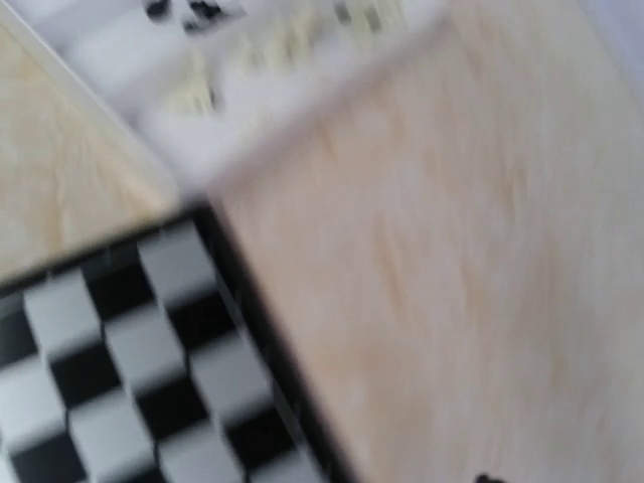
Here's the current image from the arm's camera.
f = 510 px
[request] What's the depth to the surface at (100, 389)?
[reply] approximately 0.227m
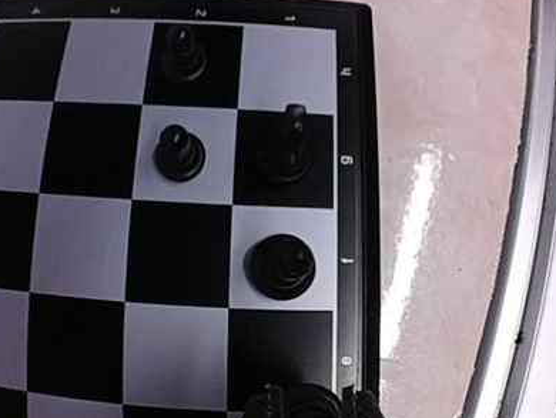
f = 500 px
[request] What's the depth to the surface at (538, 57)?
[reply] approximately 0.195m
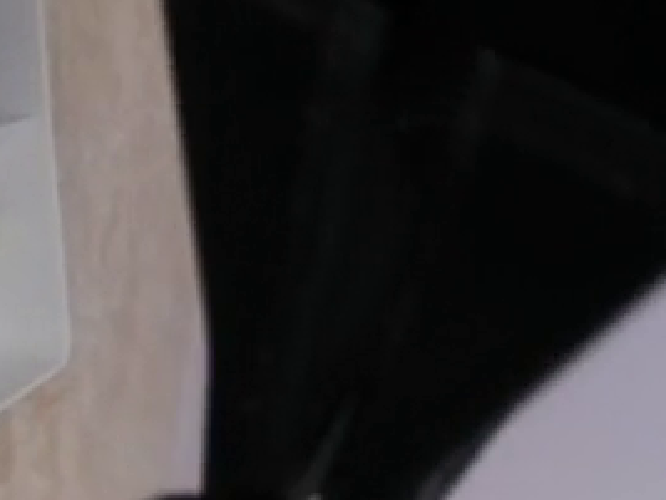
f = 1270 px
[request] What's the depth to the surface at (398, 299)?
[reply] approximately 0.108m
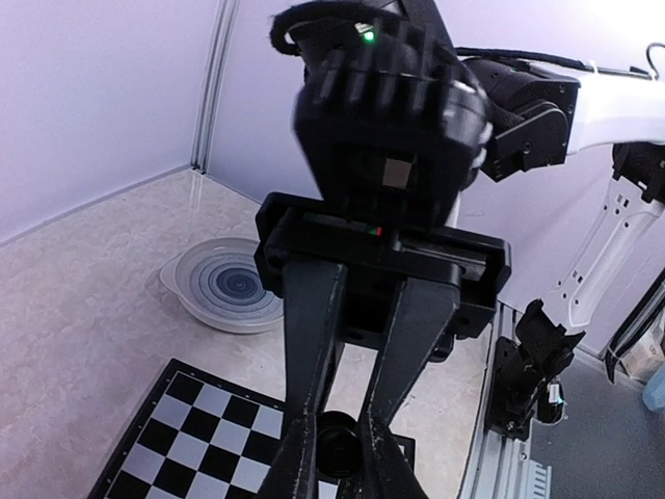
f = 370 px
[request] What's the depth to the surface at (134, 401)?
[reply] approximately 0.320m
